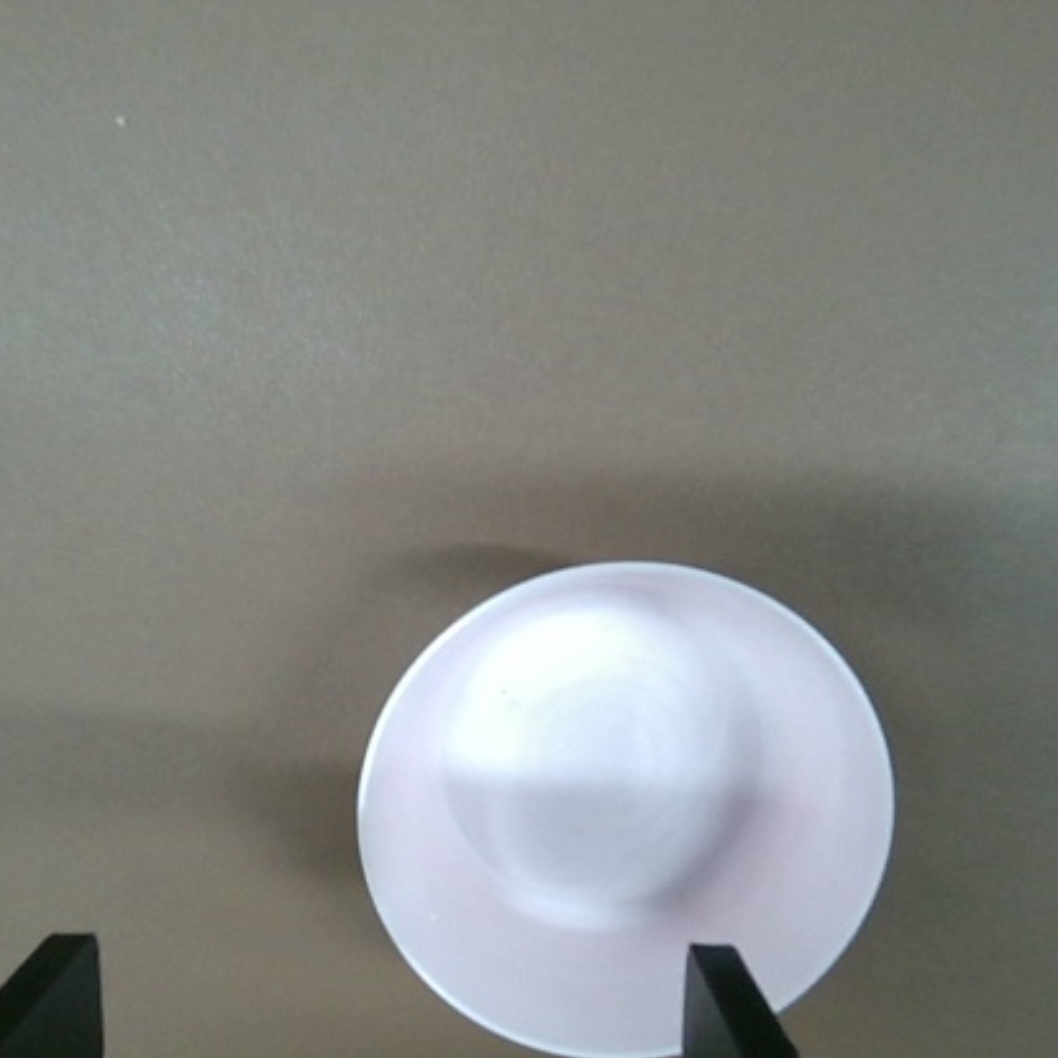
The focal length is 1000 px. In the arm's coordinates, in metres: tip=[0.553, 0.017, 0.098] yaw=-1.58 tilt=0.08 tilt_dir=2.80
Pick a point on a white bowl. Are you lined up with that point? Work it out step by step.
White bowl: at (628, 767)
Where the gripper would land: (423, 819)
Error right in the picture ≈ 0.054 m
Error up in the picture ≈ 0.007 m
Picture right, in the arm's axes = (cos(yaw), sin(yaw)) = (cos(-1.58), sin(-1.58)) = (-0.009, -1.000)
Picture up, in the arm's axes = (-sin(yaw), cos(yaw)) = (1.000, -0.009)
Move = error right × picture right + error up × picture up = 0.054 × (-0.009, -1.000) + 0.007 × (1.000, -0.009) = (0.007, -0.054) m
Goal = tip + move = (0.553, 0.017) + (0.007, -0.054) = (0.560, -0.037) m
Length of the move = √(0.007² + (-0.054)²) = 0.054 m
Lined up (within 0.02 m)? 0.054 ≥ 0.02, so no
